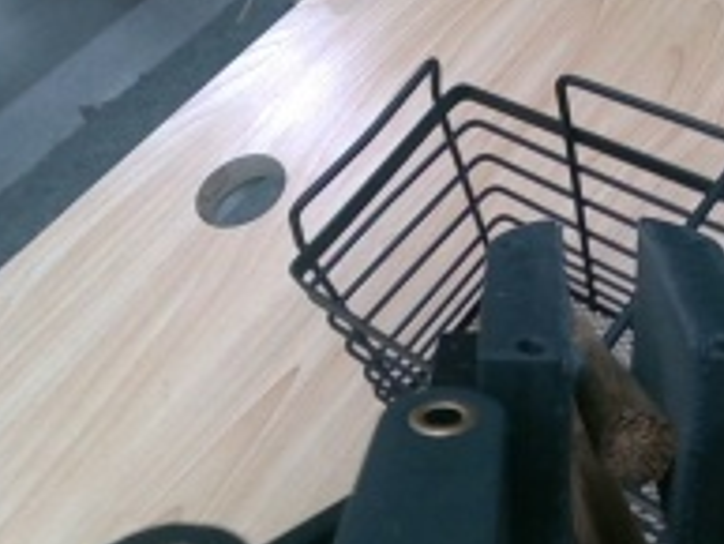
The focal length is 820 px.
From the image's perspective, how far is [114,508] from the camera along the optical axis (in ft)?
1.176

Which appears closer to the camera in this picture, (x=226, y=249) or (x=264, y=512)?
(x=264, y=512)

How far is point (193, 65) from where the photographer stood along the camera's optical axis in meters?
1.585

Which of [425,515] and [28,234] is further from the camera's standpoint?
[28,234]

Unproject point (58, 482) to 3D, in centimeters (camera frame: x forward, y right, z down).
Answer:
(37.5, -12.5, 8.8)

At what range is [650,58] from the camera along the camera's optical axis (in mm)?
412

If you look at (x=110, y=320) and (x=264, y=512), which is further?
(x=110, y=320)

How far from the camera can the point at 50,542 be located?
359 mm

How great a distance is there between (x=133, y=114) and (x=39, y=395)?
122.1cm

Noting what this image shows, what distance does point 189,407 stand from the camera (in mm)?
376

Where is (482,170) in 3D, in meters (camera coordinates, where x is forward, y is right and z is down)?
(0.402, 0.060, -0.051)

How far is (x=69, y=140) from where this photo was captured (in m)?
1.564

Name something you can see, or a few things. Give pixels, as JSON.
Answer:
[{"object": "brown wooden handle", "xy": [617, 542]}]

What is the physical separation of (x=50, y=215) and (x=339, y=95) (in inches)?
43.53

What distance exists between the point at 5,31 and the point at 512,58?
1678 millimetres

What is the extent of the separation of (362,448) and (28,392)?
16.9cm

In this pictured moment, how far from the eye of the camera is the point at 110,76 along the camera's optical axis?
164.2 centimetres

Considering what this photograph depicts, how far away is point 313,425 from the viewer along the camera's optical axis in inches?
13.80
